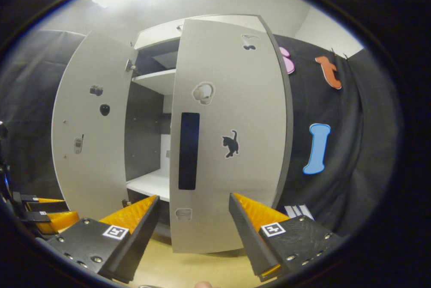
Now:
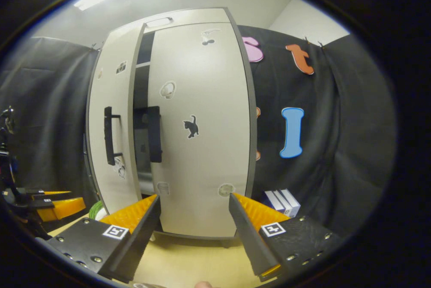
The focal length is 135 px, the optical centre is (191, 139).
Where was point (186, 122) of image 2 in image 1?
[225, 138]
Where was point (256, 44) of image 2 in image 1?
[288, 55]
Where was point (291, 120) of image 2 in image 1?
[317, 137]
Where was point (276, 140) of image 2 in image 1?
[302, 156]
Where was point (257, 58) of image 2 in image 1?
[289, 69]
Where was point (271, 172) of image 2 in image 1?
[292, 188]
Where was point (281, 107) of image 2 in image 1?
[310, 123]
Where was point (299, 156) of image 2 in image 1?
[320, 173]
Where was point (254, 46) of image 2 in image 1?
[286, 57]
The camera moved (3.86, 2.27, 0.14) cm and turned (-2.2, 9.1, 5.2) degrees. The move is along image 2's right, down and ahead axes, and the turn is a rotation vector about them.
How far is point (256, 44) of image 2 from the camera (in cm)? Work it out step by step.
Match in image 1: (288, 55)
Lens distortion: too large to triangulate
Estimated depth ≈ 57.0 cm
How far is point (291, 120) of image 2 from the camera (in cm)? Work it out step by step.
Match in image 1: (317, 137)
Lens distortion: too large to triangulate
Estimated depth ≈ 58.8 cm
